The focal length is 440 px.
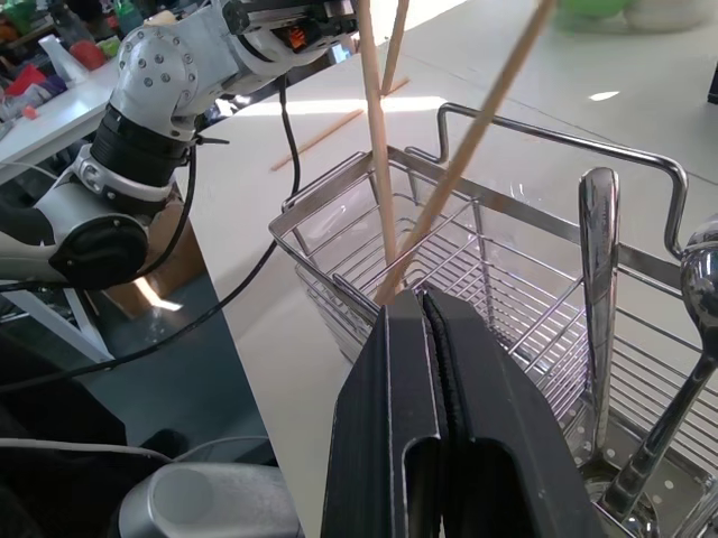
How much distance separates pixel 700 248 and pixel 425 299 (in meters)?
0.114

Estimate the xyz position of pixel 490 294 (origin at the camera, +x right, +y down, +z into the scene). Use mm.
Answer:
(85, 16, 279)

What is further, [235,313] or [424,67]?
[424,67]

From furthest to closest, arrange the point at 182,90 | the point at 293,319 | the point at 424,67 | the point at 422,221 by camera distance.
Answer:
the point at 424,67
the point at 293,319
the point at 182,90
the point at 422,221

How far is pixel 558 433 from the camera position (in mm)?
60

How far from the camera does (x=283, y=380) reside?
0.335m

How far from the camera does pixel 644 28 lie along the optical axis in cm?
53.2

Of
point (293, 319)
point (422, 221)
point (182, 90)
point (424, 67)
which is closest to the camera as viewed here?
point (422, 221)

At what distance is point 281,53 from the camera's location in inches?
10.29

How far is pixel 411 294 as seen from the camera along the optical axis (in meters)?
0.085

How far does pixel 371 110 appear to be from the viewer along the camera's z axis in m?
0.232

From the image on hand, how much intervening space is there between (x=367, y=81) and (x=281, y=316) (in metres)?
0.216

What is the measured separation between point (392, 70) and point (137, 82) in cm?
15.9

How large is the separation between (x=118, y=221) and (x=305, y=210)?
0.499ft

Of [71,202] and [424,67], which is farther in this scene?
[424,67]

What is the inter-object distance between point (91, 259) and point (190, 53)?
0.498 ft

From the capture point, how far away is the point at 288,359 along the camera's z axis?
1.138 ft

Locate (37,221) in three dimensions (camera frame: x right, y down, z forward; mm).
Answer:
(-211, -32, 290)

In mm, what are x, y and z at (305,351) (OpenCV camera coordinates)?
(-39, 65, 348)

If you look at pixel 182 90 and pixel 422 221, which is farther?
pixel 182 90

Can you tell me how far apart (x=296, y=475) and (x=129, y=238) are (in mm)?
198

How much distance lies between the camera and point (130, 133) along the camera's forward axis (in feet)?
0.945

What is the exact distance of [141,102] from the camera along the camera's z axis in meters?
0.278
